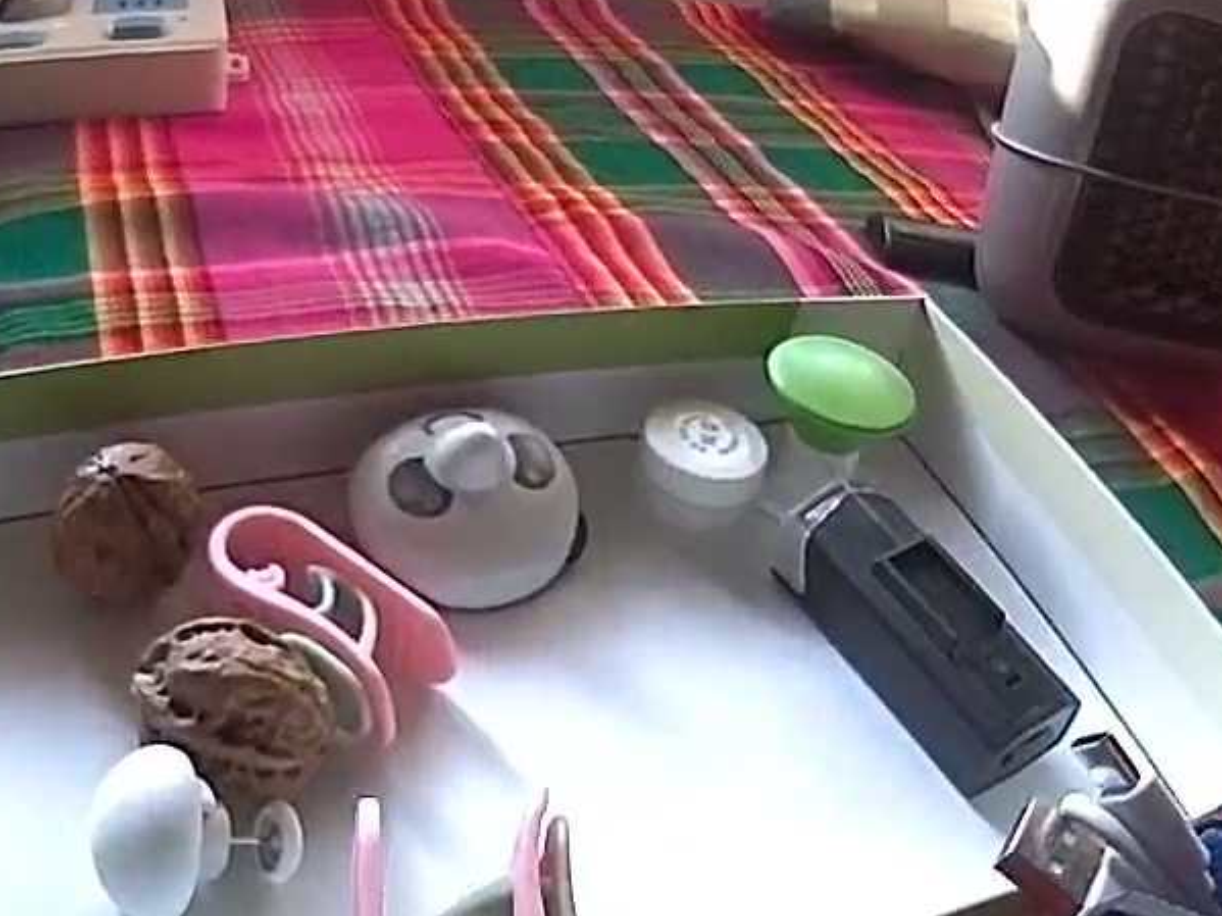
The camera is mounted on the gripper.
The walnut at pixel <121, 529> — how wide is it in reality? Approximately 3 centimetres.
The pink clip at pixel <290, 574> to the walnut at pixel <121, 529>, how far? Approximately 3 centimetres.
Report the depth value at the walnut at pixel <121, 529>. Approximately 21 centimetres.
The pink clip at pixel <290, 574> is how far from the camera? Approximately 22 centimetres.
